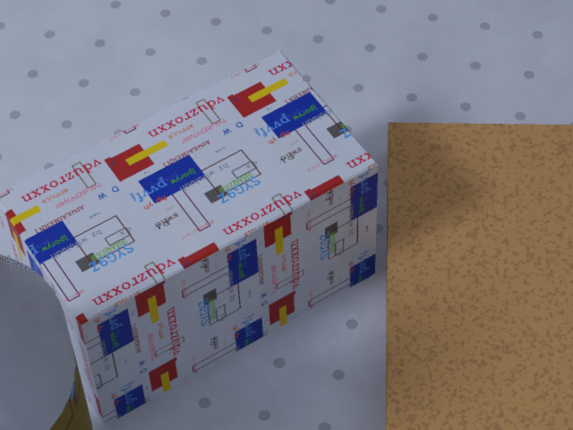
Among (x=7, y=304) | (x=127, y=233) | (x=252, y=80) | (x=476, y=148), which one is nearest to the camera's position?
(x=7, y=304)

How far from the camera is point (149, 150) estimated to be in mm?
660

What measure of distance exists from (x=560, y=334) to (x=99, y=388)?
0.181 meters

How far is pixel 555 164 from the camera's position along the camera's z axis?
72.2cm

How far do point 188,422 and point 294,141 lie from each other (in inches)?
4.72

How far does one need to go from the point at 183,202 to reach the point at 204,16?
0.181 metres

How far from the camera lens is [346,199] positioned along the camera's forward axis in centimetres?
66.0

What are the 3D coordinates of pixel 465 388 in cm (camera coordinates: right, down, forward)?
(6.9, 6.7, 66.0)

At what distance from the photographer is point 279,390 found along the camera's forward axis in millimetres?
686

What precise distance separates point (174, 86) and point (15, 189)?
0.147 meters

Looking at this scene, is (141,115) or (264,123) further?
(141,115)

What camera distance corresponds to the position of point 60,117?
2.528 ft

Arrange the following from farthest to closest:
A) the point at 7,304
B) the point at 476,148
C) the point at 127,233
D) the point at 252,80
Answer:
the point at 476,148 → the point at 252,80 → the point at 127,233 → the point at 7,304

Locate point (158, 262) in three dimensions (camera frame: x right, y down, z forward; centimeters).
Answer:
(-4.7, 1.8, 63.0)

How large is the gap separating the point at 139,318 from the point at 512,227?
16.6 cm

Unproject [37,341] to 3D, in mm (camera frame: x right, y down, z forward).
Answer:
(-76, 39, 524)

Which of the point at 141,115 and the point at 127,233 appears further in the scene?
the point at 141,115

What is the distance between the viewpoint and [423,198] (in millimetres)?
713

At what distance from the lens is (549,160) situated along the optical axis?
0.723m

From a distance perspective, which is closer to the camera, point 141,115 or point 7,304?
point 7,304

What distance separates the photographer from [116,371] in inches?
25.72

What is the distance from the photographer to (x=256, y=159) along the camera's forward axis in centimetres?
65.6

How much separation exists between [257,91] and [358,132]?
0.316 feet
